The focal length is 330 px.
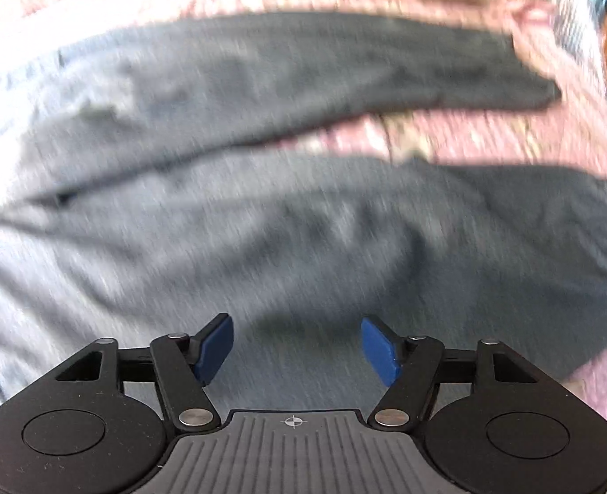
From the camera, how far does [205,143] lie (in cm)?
26.1

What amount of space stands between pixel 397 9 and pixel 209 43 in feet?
0.99

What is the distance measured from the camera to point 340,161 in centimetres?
25.8

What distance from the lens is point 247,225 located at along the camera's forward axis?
0.767 feet

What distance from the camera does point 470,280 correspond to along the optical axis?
0.757ft

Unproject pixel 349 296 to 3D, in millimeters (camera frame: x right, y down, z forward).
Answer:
(30, 31, 211)

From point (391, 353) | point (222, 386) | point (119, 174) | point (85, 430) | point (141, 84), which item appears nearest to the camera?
point (85, 430)

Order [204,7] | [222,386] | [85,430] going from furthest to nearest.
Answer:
[204,7]
[222,386]
[85,430]

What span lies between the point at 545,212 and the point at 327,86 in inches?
10.03

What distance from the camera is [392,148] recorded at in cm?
28.0

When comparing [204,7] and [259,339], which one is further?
[204,7]

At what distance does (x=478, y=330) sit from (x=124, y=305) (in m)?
0.26

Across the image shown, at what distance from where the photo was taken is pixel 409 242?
23.0 centimetres

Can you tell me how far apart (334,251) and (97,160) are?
0.22 metres

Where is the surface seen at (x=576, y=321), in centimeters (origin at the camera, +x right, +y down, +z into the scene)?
(25.4, 7.0, 22.6)

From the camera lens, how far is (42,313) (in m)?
0.19

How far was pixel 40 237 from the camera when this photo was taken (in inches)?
8.37

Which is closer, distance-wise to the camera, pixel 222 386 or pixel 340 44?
pixel 222 386

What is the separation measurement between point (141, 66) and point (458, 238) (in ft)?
1.20

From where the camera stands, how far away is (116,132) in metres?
0.26

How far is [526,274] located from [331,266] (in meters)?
0.18

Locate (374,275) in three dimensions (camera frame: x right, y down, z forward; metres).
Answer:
(0.047, 0.019, 0.217)

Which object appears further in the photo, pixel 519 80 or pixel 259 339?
pixel 519 80
